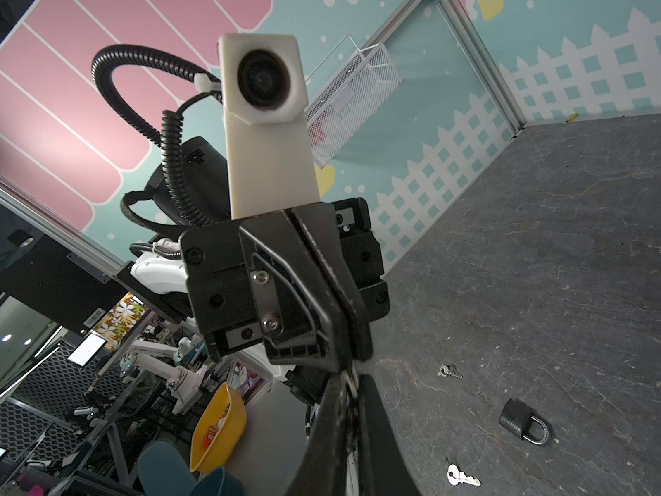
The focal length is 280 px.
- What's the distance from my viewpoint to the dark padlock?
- 329 millimetres
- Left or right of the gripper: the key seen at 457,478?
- Right
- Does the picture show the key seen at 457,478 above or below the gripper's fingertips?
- Below
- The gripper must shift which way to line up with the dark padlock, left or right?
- Right
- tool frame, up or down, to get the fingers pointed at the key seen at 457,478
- Down
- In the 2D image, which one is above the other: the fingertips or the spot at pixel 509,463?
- The fingertips
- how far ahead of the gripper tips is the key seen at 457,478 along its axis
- 118 millimetres
